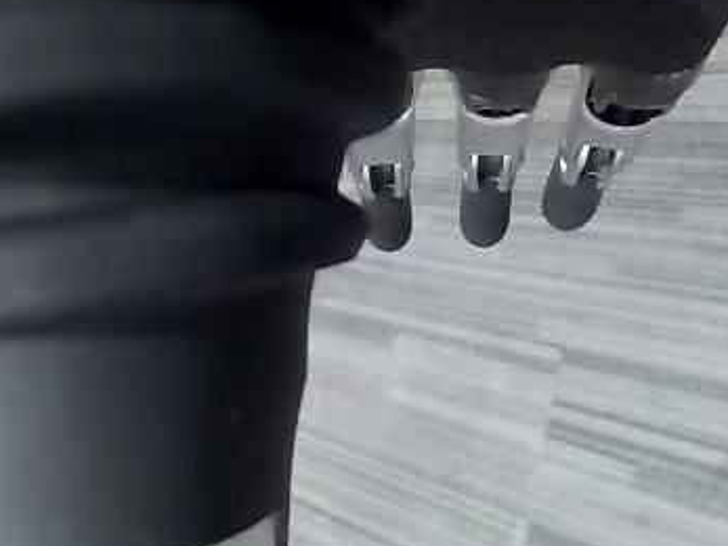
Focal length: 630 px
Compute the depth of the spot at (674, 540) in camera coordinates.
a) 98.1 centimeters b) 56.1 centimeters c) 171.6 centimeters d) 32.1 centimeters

b

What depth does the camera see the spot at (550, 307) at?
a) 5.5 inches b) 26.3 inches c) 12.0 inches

b

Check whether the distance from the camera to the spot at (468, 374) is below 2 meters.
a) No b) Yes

b

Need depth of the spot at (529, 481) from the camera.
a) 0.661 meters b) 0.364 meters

a

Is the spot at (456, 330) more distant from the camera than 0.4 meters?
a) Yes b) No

a

